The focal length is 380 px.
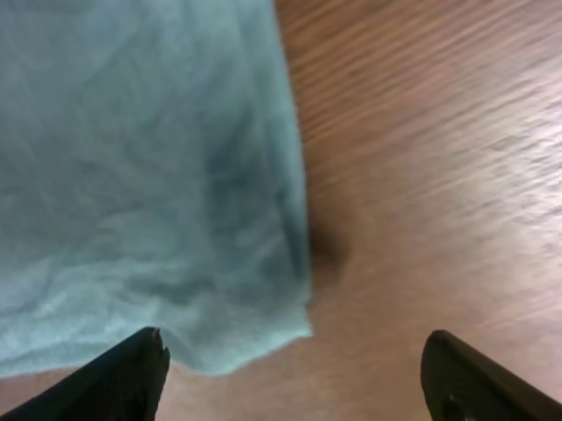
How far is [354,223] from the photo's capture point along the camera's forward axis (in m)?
0.112

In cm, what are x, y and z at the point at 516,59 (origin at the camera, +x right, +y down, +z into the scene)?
(5.7, -3.7, 8.9)

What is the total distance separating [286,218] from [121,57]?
2.36 inches

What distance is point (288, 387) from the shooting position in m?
0.146

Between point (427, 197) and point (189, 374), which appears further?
point (189, 374)

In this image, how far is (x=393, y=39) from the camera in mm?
89

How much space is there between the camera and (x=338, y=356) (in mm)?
137

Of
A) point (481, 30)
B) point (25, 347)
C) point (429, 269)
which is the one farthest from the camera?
point (25, 347)

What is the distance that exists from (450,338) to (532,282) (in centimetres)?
5.3

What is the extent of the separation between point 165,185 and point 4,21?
0.179 ft

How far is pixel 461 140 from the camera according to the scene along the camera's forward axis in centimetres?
9.9

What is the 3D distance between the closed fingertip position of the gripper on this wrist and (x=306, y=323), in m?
0.036

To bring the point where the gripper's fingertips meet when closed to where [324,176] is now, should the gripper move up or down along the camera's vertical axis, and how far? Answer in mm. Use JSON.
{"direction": "up", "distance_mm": 44}

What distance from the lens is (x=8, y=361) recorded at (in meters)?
0.150

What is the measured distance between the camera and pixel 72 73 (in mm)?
98

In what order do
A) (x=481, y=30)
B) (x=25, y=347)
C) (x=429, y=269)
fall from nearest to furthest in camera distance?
(x=481, y=30), (x=429, y=269), (x=25, y=347)

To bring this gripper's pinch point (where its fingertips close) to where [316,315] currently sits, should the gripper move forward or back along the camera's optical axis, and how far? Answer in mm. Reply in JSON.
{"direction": "forward", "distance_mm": 34}

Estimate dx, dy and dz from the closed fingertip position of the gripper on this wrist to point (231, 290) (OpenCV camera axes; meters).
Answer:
(-0.019, -0.009, 0.029)

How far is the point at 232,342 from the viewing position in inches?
5.27

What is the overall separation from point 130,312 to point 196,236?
0.041 metres

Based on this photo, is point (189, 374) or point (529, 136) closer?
point (529, 136)

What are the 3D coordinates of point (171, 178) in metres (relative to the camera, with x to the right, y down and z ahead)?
(-0.031, -0.009, 0.108)

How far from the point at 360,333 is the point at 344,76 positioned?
86 mm

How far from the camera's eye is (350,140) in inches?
3.98

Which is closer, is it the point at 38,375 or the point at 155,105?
the point at 155,105

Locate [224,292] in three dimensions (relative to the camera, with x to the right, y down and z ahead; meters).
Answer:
(-0.018, 0.027, 0.124)

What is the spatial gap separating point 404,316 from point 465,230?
0.118 feet
